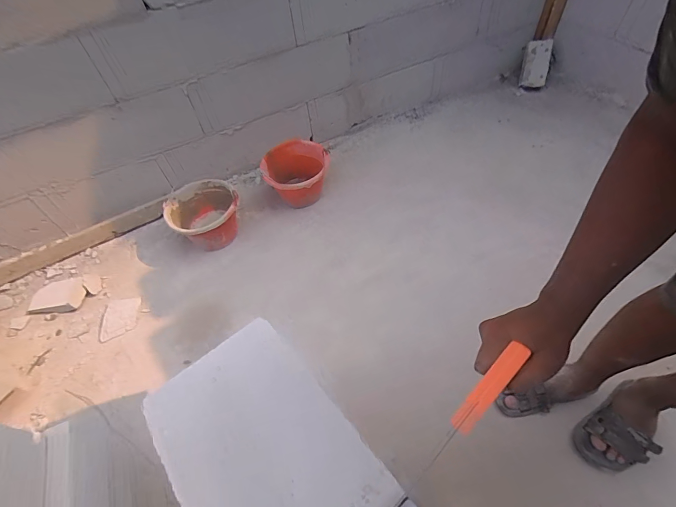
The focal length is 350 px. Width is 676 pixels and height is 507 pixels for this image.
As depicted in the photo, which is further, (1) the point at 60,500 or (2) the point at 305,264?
(2) the point at 305,264

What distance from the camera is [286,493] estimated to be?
1.251ft

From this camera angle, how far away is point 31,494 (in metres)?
0.458

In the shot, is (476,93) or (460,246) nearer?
(460,246)

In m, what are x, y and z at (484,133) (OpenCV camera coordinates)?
(0.603, -0.494, 1.442)

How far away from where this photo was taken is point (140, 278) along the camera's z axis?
119.5 centimetres

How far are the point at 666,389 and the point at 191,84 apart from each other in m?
1.508

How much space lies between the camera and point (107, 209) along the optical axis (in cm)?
132.2

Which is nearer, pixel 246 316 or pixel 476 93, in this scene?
pixel 246 316

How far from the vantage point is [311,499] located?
37.7 cm

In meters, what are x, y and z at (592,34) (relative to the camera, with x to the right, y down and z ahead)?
(0.959, -0.823, 1.316)

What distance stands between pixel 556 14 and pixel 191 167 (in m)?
1.514

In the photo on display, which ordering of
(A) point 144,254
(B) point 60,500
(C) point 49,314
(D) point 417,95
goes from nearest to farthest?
(B) point 60,500
(C) point 49,314
(A) point 144,254
(D) point 417,95

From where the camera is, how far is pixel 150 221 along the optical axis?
51.97 inches

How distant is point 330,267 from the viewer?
119.3 cm

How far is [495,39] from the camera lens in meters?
1.380

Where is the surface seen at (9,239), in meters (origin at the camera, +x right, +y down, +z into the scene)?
(-1.114, -0.047, 1.186)

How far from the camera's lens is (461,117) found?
1496 mm

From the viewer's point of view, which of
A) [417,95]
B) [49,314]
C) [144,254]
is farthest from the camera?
[417,95]

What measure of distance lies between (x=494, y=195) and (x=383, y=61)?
63.8cm

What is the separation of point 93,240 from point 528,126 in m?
1.731

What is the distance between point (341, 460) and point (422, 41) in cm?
135.2

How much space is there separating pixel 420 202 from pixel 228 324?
82.4 centimetres
